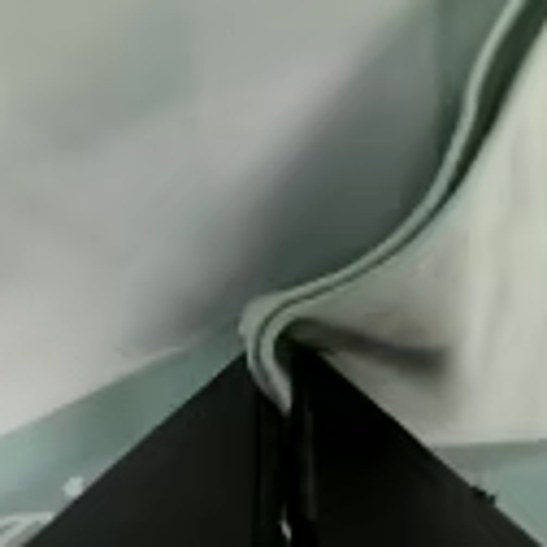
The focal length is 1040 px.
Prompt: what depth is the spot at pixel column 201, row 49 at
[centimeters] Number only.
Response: 15

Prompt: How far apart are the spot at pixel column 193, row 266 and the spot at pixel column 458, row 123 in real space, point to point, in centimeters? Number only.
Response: 5

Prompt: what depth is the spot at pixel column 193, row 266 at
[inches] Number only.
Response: 6

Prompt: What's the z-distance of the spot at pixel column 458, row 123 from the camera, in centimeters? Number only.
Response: 18

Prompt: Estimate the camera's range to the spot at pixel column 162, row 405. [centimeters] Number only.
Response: 17

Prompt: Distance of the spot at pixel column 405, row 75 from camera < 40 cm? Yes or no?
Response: yes

